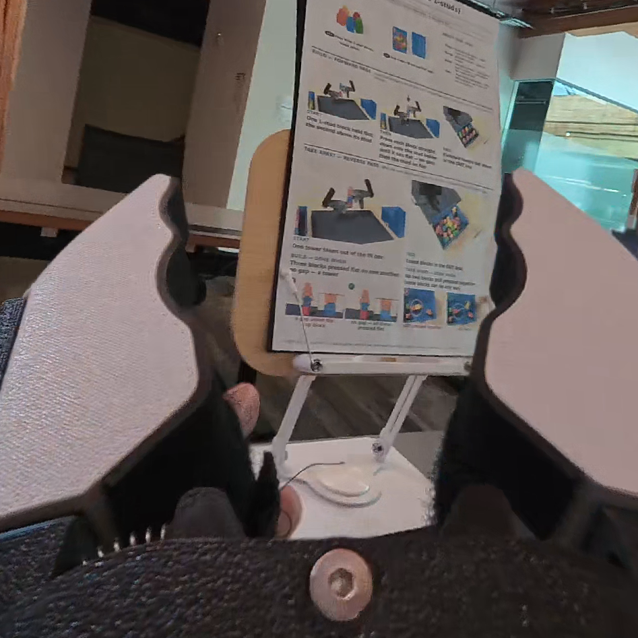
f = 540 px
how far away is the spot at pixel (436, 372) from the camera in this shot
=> approximately 23.4 inches
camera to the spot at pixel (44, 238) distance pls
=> approximately 63.3 inches
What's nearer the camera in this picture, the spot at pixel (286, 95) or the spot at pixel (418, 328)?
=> the spot at pixel (418, 328)
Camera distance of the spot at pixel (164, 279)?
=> approximately 3.7 inches
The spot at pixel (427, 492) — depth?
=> approximately 26.2 inches
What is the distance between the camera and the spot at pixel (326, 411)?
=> approximately 97.3 inches
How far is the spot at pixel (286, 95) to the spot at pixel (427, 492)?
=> approximately 180.6 inches
